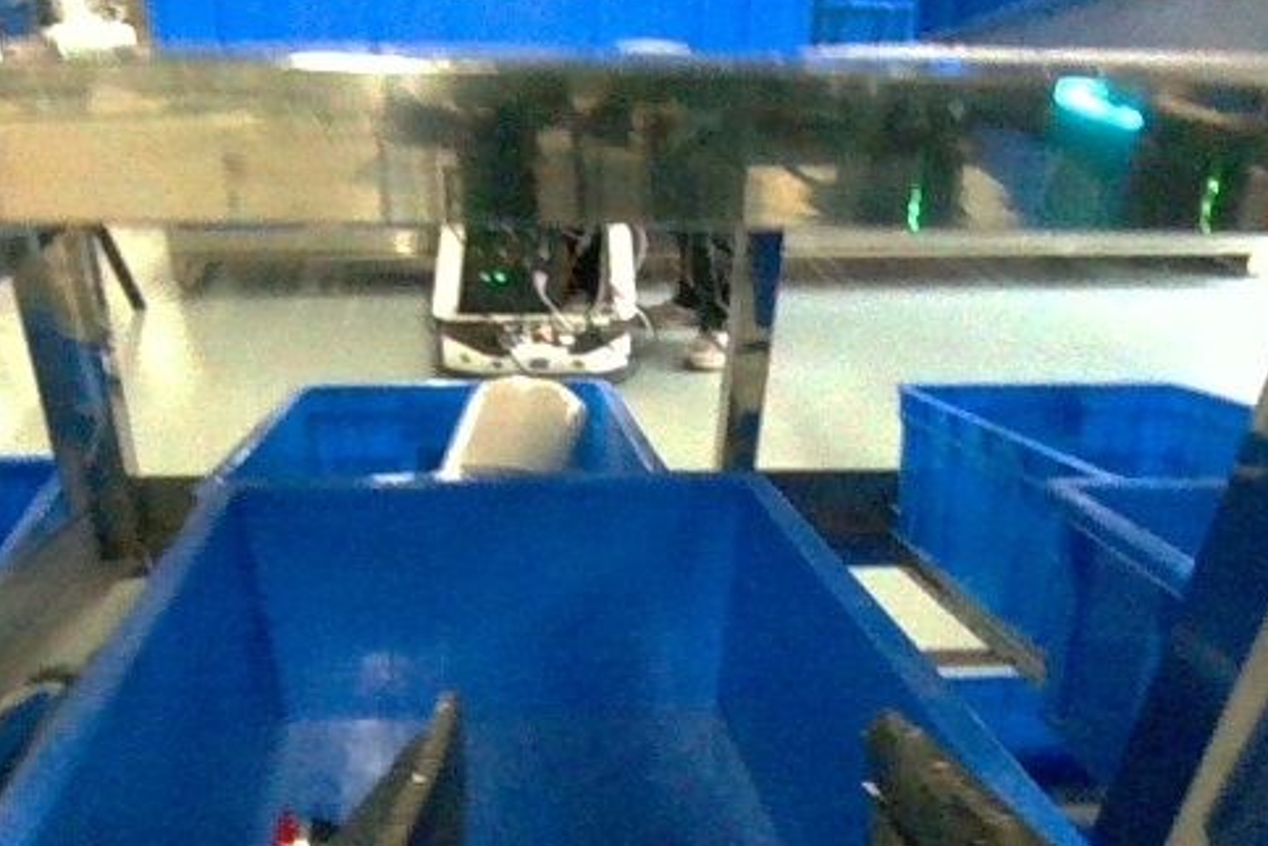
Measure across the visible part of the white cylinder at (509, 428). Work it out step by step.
True size ≈ 12.0 cm
Edges: (458, 428), (581, 428)
Size in pixels = 581 - 458 = 123 px
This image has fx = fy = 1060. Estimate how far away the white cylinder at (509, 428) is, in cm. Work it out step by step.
Distance from the camera = focal length * true size / size in pixels = 1060 * 12.0 / 123 = 103.4 cm
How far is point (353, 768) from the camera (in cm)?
68.4
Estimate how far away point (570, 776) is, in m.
0.68
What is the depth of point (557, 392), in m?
1.05
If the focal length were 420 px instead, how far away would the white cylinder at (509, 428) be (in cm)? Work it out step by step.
Distance from the camera = focal length * true size / size in pixels = 420 * 12.0 / 123 = 41.0 cm
